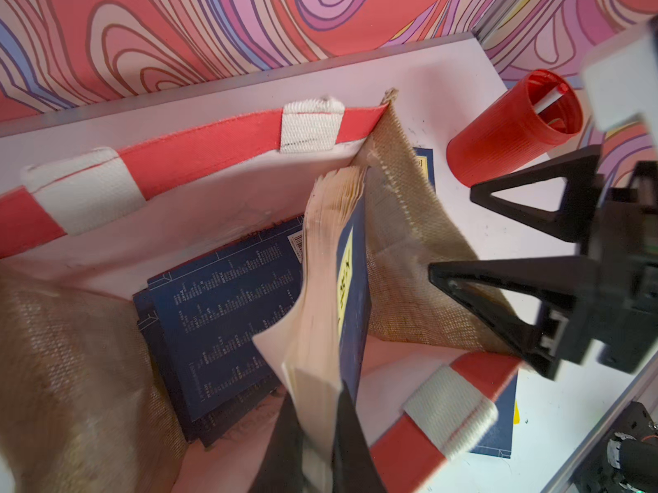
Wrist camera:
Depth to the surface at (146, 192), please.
around 14.8 centimetres
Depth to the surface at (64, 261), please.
around 14.8 centimetres
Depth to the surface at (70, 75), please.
around 32.6 centimetres
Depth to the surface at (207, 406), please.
around 23.9 centimetres
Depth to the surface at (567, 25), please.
around 57.0 centimetres
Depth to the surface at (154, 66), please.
around 37.3 centimetres
